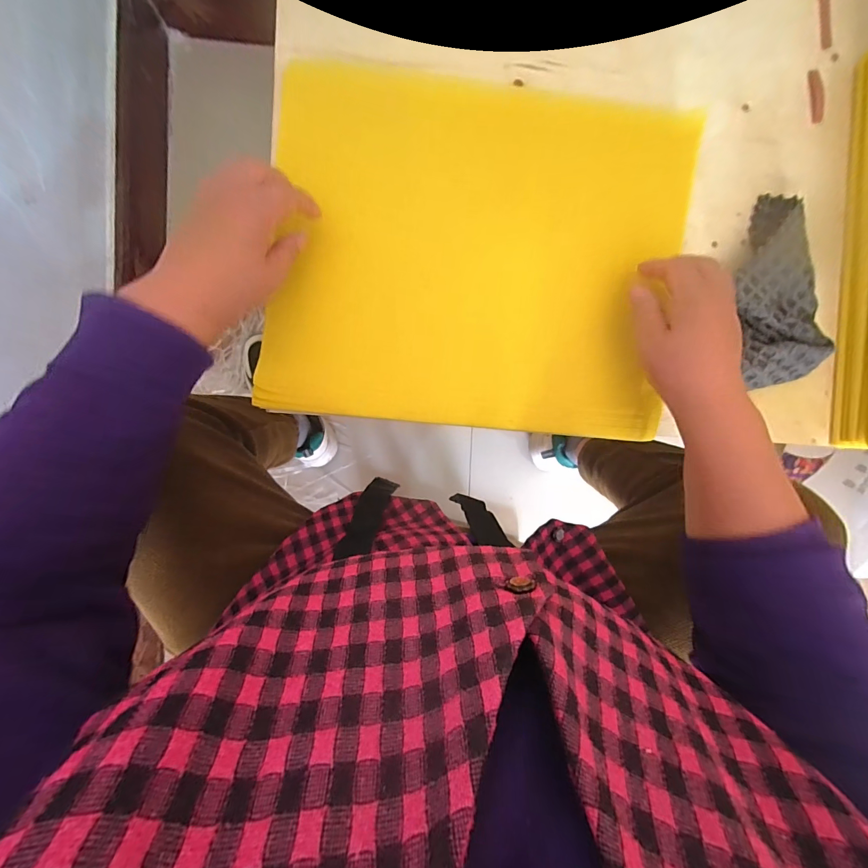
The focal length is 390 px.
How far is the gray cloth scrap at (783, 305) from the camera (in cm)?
35.8
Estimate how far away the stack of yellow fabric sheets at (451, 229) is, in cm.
34.2
